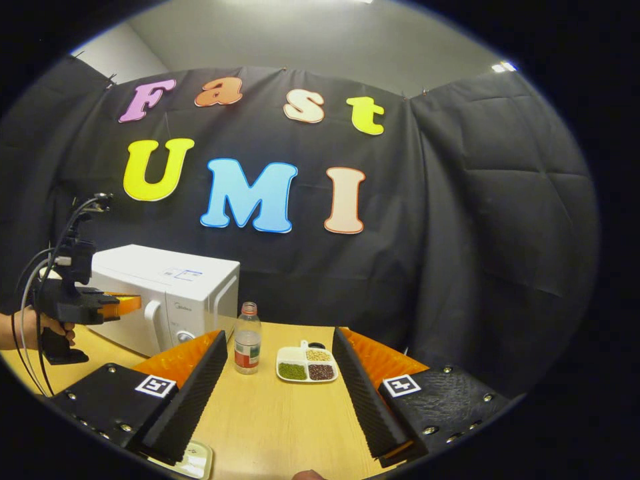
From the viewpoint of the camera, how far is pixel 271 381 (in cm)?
39.5

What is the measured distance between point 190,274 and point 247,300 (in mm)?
409

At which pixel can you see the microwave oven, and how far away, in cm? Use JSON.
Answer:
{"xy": [166, 300], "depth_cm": 30.3}

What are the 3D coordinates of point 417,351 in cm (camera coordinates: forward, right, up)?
(70.1, 42.4, -49.6)

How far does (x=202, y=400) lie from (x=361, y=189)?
33.48 inches

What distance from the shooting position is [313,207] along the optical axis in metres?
0.803

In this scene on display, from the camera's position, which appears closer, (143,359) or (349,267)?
(143,359)

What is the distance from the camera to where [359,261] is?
2.742 ft

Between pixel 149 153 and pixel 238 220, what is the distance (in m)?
0.561

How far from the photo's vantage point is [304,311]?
2.688 feet

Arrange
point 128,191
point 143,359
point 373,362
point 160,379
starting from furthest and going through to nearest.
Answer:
point 128,191 > point 143,359 > point 373,362 > point 160,379

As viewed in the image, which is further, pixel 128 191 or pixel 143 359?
pixel 128 191

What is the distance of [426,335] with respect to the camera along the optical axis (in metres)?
0.682

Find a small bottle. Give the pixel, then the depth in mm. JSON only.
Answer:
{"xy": [247, 347], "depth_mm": 379}

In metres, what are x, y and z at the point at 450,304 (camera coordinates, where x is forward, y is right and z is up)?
(0.616, 0.465, -0.241)

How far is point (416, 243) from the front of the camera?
802 millimetres

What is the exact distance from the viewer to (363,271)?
33.02 inches

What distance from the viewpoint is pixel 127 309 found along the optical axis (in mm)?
239

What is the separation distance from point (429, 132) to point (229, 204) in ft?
2.975
